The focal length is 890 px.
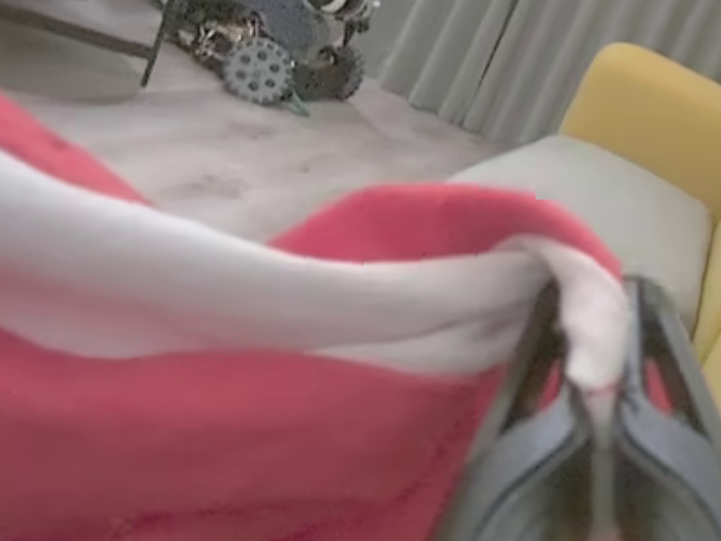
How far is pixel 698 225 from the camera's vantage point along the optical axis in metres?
2.211

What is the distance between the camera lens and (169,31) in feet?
10.393

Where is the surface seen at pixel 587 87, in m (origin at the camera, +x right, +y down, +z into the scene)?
(0.693, -0.573, 2.690)

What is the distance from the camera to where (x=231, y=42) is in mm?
2961

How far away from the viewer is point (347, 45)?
3.201 metres

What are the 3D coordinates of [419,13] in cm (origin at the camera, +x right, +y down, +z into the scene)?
(24.0, -106.1, 369.4)

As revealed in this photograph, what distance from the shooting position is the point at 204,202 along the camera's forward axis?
81.55 inches

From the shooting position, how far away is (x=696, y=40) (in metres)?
3.258

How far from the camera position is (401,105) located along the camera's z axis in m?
3.694

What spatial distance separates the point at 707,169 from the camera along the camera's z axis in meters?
2.504

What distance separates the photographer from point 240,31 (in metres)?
2.999
